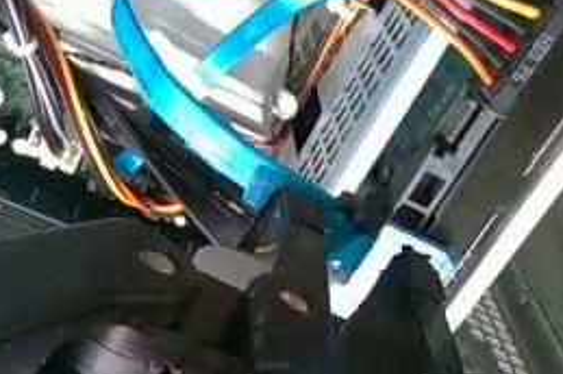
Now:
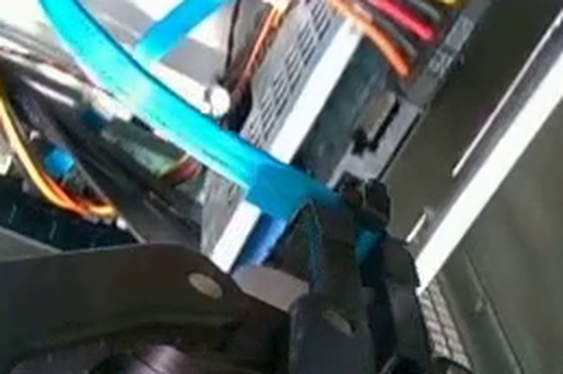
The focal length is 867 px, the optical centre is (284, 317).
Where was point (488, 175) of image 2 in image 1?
[555, 175]
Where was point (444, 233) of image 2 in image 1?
[513, 230]
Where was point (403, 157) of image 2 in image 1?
[480, 159]
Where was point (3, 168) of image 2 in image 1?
[70, 168]
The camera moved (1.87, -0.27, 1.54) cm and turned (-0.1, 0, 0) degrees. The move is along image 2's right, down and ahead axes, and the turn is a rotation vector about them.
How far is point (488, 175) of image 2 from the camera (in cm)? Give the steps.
In image 1: (555, 175)
Lens distortion: small
Without the rotation = (555, 175) rotated by (0.1, 0, 0) degrees = (555, 173)
Parallax in x = 555 - 488 = 67 px
Pixels from centre = 555 - 284 = 271 px
Depth = (focal length * move right - pixels from centre * move ahead) / parallax = (867 * 1.87 - 271 * 1.54) / 67 = (1621.29 - 417.34) / 67 = 1203.95 / 67 = 18.0 cm
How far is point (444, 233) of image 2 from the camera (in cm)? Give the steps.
In image 1: (513, 230)
Lens distortion: small
Without the rotation = (513, 230) rotated by (0.1, 0, 0) degrees = (513, 228)
Parallax in x = 513 - 444 = 69 px
Pixels from centre = 513 - 284 = 229 px
Depth = (focal length * move right - pixels from centre * move ahead) / parallax = (867 * 1.87 - 229 * 1.54) / 69 = (1621.29 - 352.66) / 69 = 1268.63 / 69 = 18.4 cm
